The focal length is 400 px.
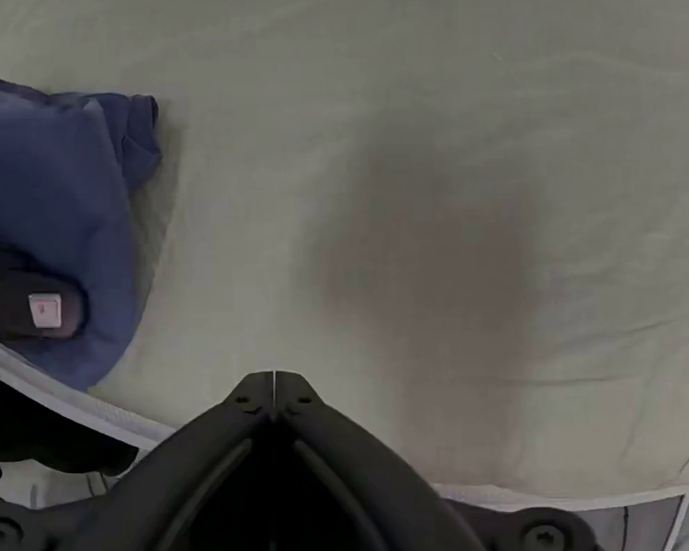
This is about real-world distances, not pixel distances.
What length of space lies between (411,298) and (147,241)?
15.8 cm

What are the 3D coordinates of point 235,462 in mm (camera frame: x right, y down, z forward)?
(-20, 38, 73)

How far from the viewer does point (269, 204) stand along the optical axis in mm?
223

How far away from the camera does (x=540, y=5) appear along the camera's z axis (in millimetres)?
252

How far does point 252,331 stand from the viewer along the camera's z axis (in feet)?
0.70

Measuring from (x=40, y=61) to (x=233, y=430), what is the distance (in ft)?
1.22

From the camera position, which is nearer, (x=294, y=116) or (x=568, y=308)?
(x=568, y=308)

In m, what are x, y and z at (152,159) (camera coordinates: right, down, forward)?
(-0.122, -0.072, 0.226)

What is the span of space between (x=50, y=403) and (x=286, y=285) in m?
0.22

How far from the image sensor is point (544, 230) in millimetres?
218

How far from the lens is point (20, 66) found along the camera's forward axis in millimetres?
247

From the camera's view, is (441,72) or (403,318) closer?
(403,318)

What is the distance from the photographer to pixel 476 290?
0.699ft

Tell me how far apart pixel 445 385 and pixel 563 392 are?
71 mm

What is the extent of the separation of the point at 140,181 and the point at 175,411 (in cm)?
14.4

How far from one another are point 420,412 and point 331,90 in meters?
0.20

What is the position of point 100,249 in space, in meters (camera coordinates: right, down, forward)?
(-0.144, -0.011, 0.207)

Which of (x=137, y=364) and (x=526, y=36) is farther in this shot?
(x=526, y=36)

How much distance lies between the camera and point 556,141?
228 mm

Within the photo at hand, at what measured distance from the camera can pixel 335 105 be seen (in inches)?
9.23

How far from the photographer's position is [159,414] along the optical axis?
20.5 cm
